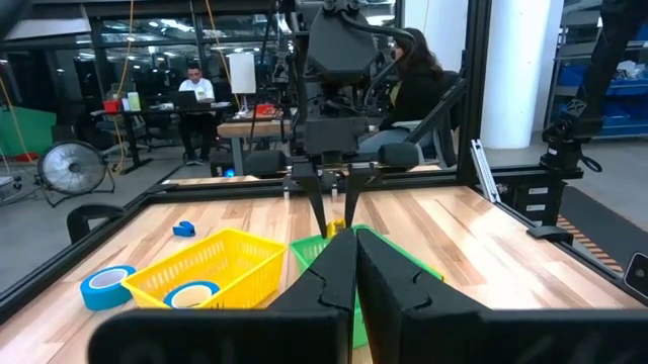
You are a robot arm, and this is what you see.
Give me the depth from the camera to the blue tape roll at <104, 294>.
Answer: Around 38.5 centimetres.
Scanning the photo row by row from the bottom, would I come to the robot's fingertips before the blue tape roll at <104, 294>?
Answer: No.
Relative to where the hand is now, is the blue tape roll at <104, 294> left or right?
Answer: Left.
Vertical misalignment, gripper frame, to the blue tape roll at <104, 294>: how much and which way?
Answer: 19.8 centimetres down.
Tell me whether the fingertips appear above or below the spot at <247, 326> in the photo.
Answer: Above.
